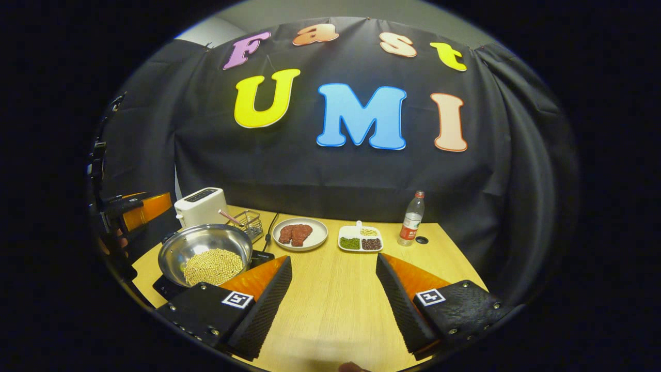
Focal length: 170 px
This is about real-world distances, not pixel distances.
Report the point-to-point distance between the spot at pixel 350,291 and the spot at pixel 405,172.
approx. 52.0cm
What is the Euclidean distance between the table at 341,305 and the spot at pixel 324,203?
approx. 48.1cm
Is the table at 341,305 more in the foreground than the spot at pixel 405,172? (Y/N)
Y
Camera distance of the spot at pixel 324,203?
approx. 71.5cm
Which is the more faraway one, the spot at pixel 350,291 or the spot at pixel 319,101?
the spot at pixel 319,101
please estimate depth for the spot at pixel 381,77
approx. 51.3cm
Depth estimate for the spot at pixel 377,76, please.
approx. 51.4cm
